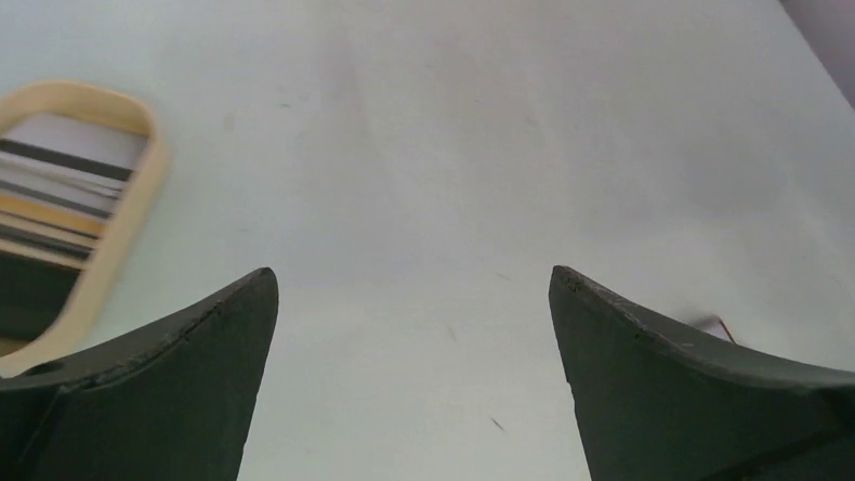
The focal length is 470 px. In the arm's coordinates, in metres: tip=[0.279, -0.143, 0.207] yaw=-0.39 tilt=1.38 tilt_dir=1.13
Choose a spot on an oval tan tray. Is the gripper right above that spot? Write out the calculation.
Oval tan tray: pixel (79, 101)
Going straight down, the gripper lands at: (346, 381)
Gap right in the image ~ -0.207 m
Gap up in the image ~ 0.179 m
Image right, in the arm's axes = (cos(yaw), sin(yaw)) = (cos(-0.39), sin(-0.39)) = (0.925, -0.380)
Image up, in the arm's axes = (-sin(yaw), cos(yaw)) = (0.380, 0.925)
Move = gap right * image right + gap up * image up = -0.207 * (0.925, -0.380) + 0.179 * (0.380, 0.925) = (-0.123, 0.244) m
Goal = tip + move = (0.279, -0.143) + (-0.123, 0.244) = (0.156, 0.101) m
Distance to move = sqrt((-0.123)**2 + 0.244**2) = 0.273 m
Lined up (within 0.02 m)? 0.273 >= 0.02, so no
